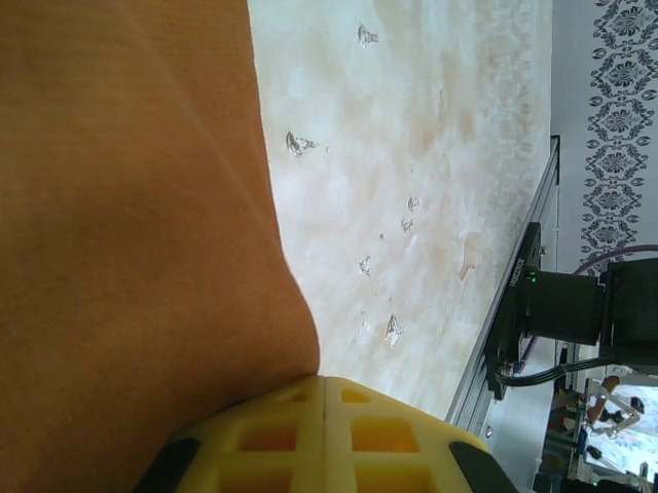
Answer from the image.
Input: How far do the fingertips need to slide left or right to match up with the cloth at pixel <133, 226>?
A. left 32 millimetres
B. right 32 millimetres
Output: A
